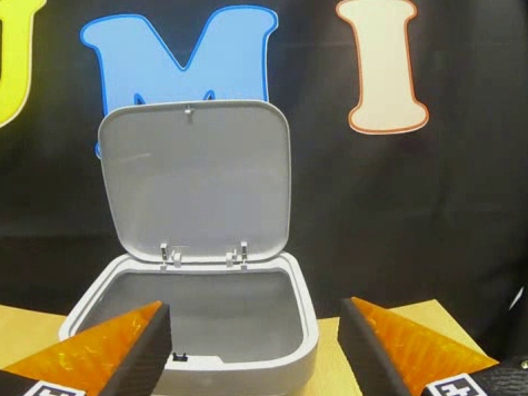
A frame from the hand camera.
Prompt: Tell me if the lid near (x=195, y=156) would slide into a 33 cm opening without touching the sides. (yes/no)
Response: yes

